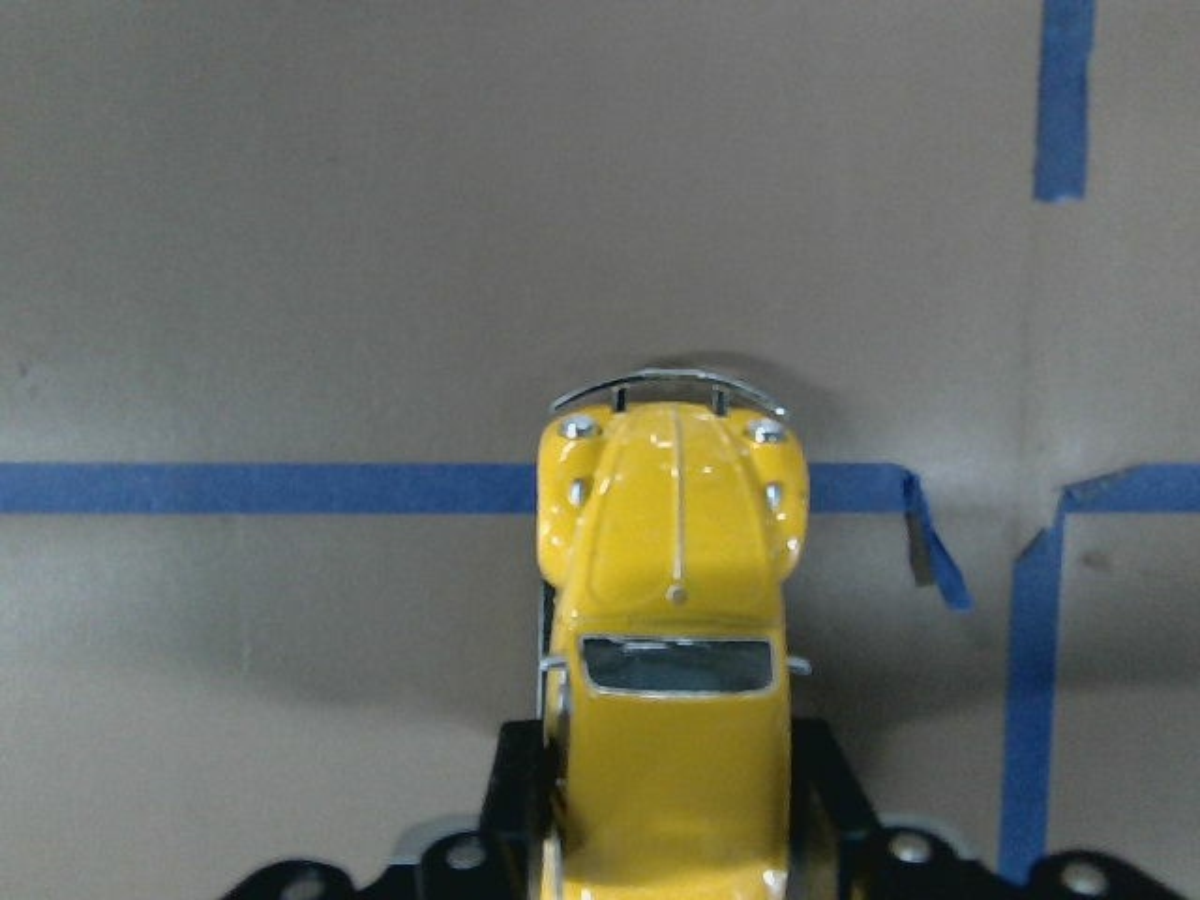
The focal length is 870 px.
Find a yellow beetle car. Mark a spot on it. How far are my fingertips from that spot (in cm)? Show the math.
Where the fingertips would meet: at (671, 765), depth ≈ 16.0 cm
Yellow beetle car: at (672, 497), depth ≈ 14.4 cm
Forward = object depth - fingertip depth = 14.4 - 16.0 = -1.6 cm
Right of the fingertips ≈ -0.1 cm
Down from the fingertips ≈ -5.0 cm
Total distance = √(forward² + right² + down²) = √((-1.6)² + (-0.1)² + (-5.0)²) = 5.3 cm
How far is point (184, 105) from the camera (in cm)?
16.5
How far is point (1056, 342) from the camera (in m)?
0.173
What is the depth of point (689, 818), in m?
0.130
